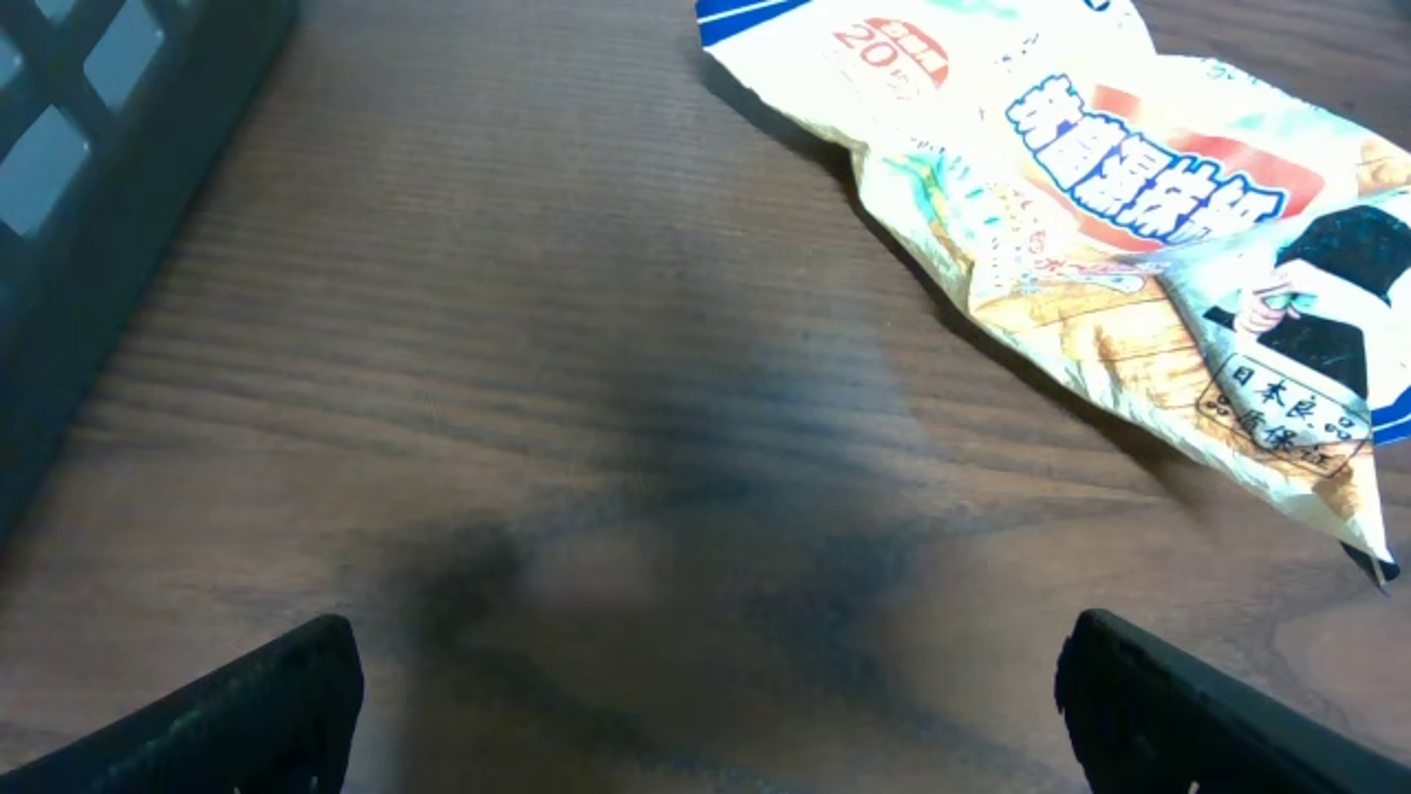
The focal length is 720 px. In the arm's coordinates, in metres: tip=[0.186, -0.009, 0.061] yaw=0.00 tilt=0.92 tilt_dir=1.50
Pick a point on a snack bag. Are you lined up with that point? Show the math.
Snack bag: at (1143, 210)
Going straight down, the gripper lands at: (676, 690)
Gap right in the picture: about 0.117 m
Gap up in the picture: about 0.115 m
Picture right, in the arm's axes = (cos(yaw), sin(yaw)) = (cos(0.00), sin(0.00)) = (1.000, 0.000)
Picture up, in the arm's axes = (-sin(yaw), cos(yaw)) = (0.000, 1.000)
Move = gap right * picture right + gap up * picture up = 0.117 * (1.000, 0.000) + 0.115 * (0.000, 1.000) = (0.117, 0.115) m
New position = tip + move = (0.186, -0.009) + (0.117, 0.115) = (0.303, 0.106) m
Distance to move = sqrt(0.117^2 + 0.115^2) = 0.164 m
Lined up (within 0.02 m)? 0.164 >= 0.02, so no
